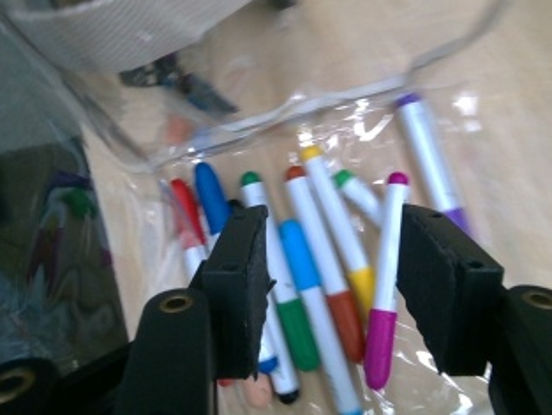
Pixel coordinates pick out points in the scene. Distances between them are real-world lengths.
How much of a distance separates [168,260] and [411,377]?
0.18m

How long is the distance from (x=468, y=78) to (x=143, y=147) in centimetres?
24.7

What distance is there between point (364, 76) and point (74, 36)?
222 millimetres

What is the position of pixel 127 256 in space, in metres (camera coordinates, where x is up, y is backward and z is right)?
(-0.033, -0.261, -0.098)

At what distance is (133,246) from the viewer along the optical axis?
0.26 metres

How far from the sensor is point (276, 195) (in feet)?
0.88

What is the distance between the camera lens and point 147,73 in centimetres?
22.4

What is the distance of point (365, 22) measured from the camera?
11.48 inches

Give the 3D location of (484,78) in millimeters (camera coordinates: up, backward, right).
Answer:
(100, -286, 161)

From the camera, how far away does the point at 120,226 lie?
0.26 meters

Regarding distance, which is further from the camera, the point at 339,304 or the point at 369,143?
the point at 369,143

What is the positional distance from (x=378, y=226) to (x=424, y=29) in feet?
0.53

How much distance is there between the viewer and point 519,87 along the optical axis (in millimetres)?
285

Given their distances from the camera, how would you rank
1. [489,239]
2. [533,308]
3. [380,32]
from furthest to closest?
[380,32], [489,239], [533,308]

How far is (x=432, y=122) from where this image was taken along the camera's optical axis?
280 mm

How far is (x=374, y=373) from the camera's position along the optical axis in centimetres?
22.9

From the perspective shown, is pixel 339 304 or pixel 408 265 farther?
pixel 339 304

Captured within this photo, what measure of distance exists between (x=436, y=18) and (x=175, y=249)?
0.867ft

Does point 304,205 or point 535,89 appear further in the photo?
point 535,89

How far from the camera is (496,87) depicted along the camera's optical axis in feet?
0.93

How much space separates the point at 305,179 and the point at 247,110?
69 millimetres

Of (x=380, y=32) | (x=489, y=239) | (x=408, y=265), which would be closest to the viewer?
(x=408, y=265)

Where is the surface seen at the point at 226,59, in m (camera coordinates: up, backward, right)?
(0.109, -0.286, -0.036)
